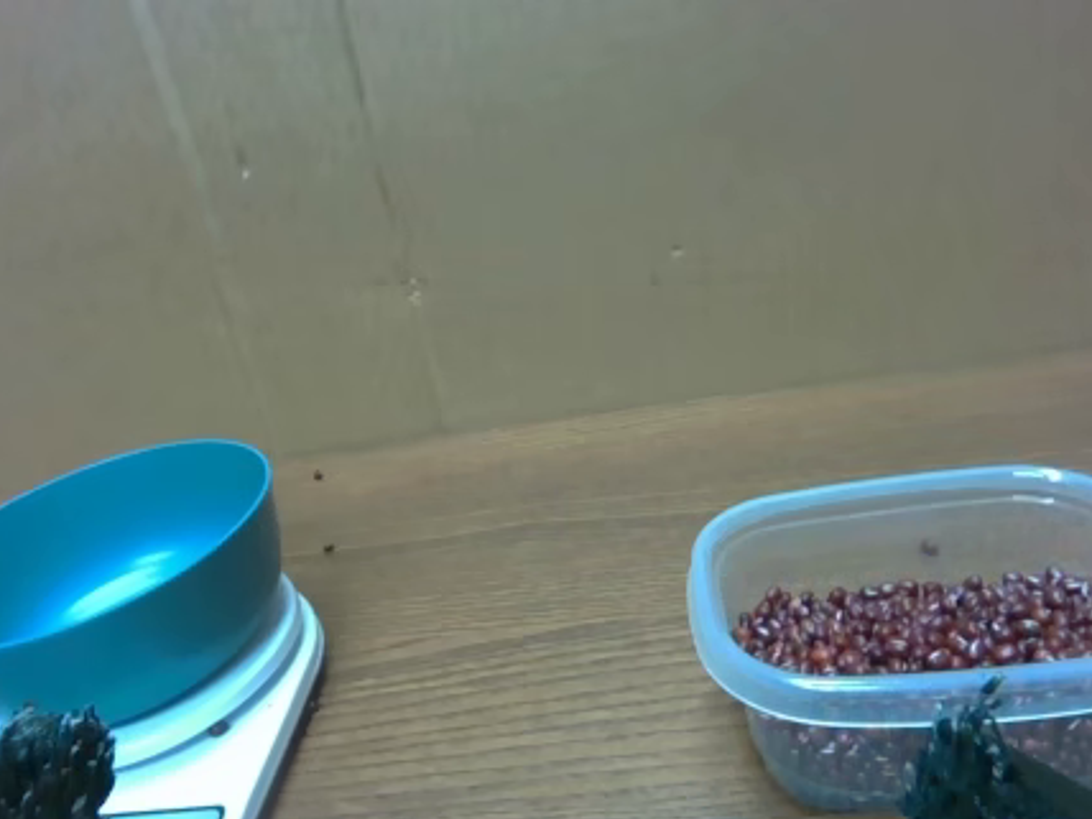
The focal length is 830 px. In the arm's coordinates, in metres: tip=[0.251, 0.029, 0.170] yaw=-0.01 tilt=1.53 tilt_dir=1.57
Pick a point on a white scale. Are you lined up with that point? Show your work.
White scale: pixel (241, 715)
Where the gripper would land if lowered straight down: below the picture
Offset right in the picture ≈ -0.154 m
Offset up in the picture ≈ 0.199 m
Picture right, in the arm's axes = (cos(yaw), sin(yaw)) = (cos(-0.01), sin(-0.01)) = (1.000, -0.010)
Picture up, in the arm's axes = (-sin(yaw), cos(yaw)) = (0.010, 1.000)
Move = offset right · picture right + offset up · picture up = -0.154 · (1.000, -0.010) + 0.199 · (0.010, 1.000) = (-0.152, 0.201) m
Goal = tip + move = (0.251, 0.029) + (-0.152, 0.201) = (0.099, 0.230) m
Distance to move = √((-0.152)² + 0.201²) = 0.252 m
Lined up (within 0.02 m)? 0.252 ≥ 0.02, so no
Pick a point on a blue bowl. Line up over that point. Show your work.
Blue bowl: pixel (90, 585)
Where the gripper would land if lowered straight down: below the picture
Offset right in the picture ≈ -0.257 m
Offset up in the picture ≈ 0.287 m
Picture right, in the arm's axes = (cos(yaw), sin(yaw)) = (cos(-0.01), sin(-0.01)) = (1.000, -0.010)
Picture up, in the arm's axes = (-sin(yaw), cos(yaw)) = (0.010, 1.000)
Move = offset right · picture right + offset up · picture up = -0.257 · (1.000, -0.010) + 0.287 · (0.010, 1.000) = (-0.254, 0.290) m
Goal = tip + move = (0.251, 0.029) + (-0.254, 0.290) = (-0.003, 0.319) m
Distance to move = √((-0.254)² + 0.290²) = 0.386 m
Lined up to begin with (within 0.02 m)? 0.386 ≥ 0.02, so no
